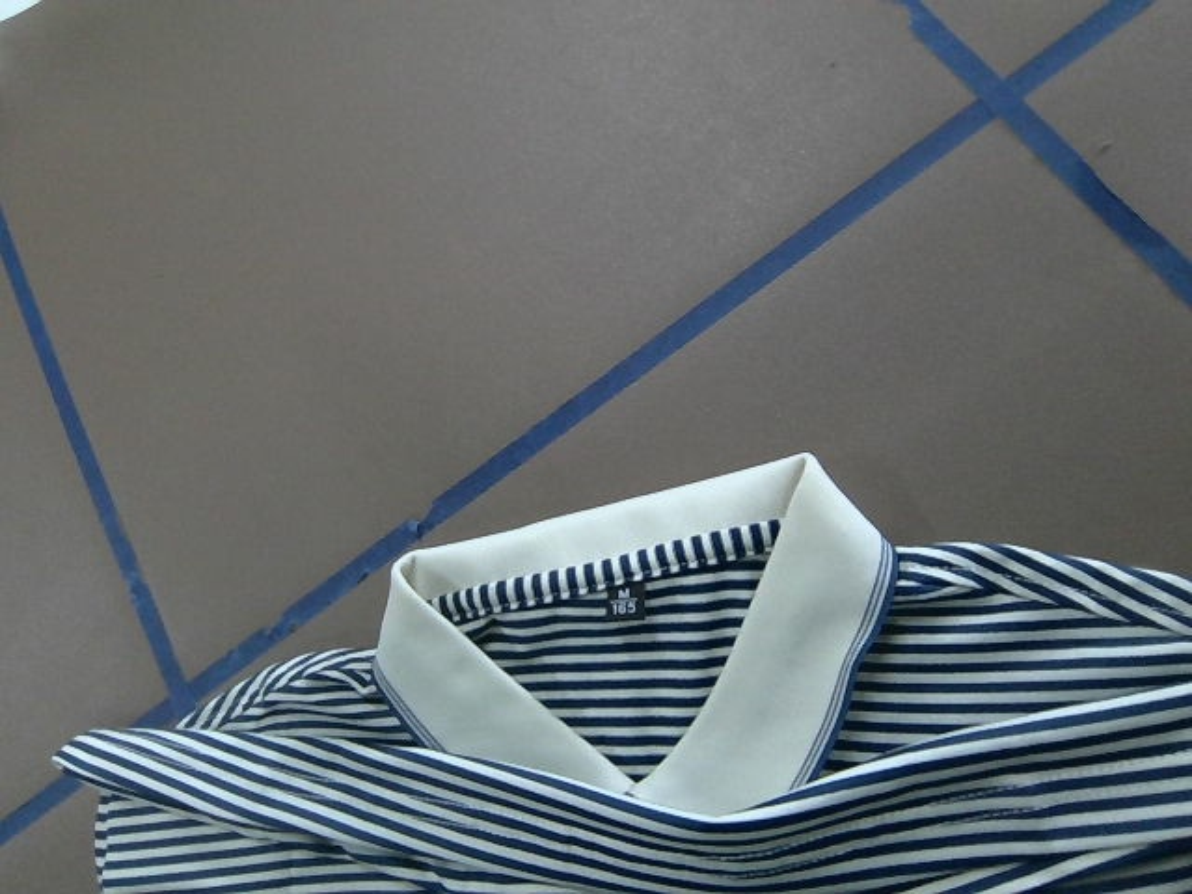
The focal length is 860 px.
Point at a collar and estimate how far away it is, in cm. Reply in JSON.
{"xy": [764, 731], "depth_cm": 25.6}
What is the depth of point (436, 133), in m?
0.384
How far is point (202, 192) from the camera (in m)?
0.421
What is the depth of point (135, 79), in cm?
45.3
